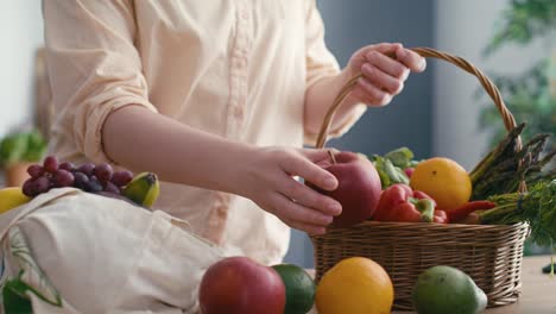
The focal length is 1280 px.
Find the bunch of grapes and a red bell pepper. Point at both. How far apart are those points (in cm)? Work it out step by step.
Bunch of grapes: pixel (74, 177), depth ≈ 153.1 cm
Red bell pepper: pixel (404, 206), depth ≈ 164.2 cm
Gap in the image plane ≈ 40.8 cm
Depth gap = 164.2 − 153.1 = 11.1 cm
Distance = √(gap in the image plane² + depth gap²) = √(40.8² + 11.1²) = 42.3 cm
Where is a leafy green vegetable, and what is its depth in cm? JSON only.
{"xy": [393, 165], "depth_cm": 191.1}
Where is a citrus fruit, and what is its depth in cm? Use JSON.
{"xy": [442, 182], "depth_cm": 174.1}
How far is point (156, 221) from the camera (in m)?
1.488
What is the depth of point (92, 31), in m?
1.840
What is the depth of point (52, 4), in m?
1.876
